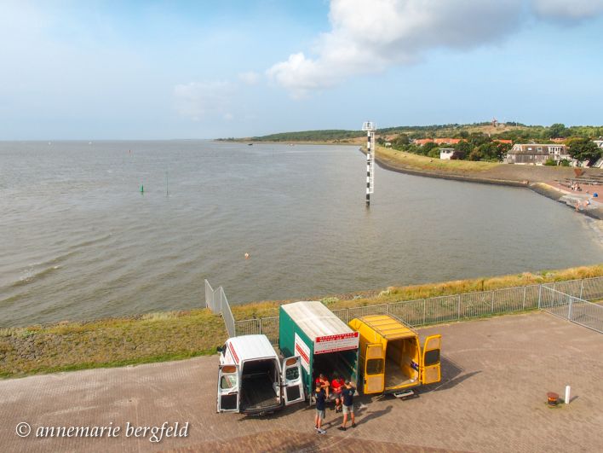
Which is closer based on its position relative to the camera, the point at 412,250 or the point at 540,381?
the point at 540,381

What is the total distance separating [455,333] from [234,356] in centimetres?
853

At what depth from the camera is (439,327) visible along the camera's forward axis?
17266mm

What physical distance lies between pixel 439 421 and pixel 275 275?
1766cm

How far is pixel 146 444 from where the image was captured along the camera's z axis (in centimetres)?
1037

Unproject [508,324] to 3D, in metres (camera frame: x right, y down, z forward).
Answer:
(7.59, 3.60, 17.52)

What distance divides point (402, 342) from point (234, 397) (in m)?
4.96

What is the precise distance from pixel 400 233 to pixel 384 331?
2975 cm

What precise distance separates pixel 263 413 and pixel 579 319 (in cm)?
1314

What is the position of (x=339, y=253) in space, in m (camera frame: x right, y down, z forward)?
(2.68, 1.93, 33.78)

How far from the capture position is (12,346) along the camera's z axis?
15.0m

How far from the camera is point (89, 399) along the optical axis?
12062 millimetres

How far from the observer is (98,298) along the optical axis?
80.4 feet

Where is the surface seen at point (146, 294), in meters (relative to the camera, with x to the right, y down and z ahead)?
(-8.09, 3.57, 24.97)

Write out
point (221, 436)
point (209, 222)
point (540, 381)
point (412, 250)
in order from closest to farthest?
point (221, 436) → point (540, 381) → point (412, 250) → point (209, 222)

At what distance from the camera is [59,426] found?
430 inches

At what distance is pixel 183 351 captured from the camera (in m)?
14.9

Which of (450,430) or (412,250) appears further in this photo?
(412,250)

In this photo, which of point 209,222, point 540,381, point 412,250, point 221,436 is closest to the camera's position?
point 221,436

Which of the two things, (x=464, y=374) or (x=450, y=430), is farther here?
(x=464, y=374)

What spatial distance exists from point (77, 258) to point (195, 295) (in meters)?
11.6

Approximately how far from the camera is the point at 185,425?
435 inches

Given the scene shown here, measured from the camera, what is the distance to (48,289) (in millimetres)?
25578
